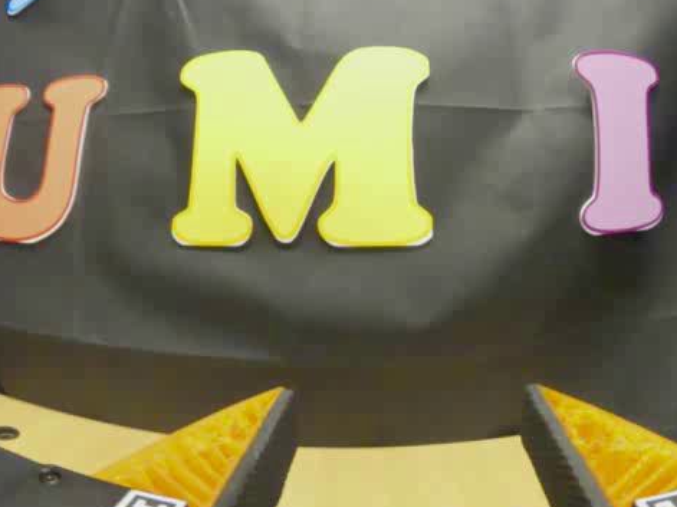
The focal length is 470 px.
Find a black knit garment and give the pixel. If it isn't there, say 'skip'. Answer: skip
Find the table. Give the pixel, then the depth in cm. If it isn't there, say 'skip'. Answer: <407, 483>, 58.8 centimeters
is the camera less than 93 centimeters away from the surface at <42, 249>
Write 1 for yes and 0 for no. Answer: 1
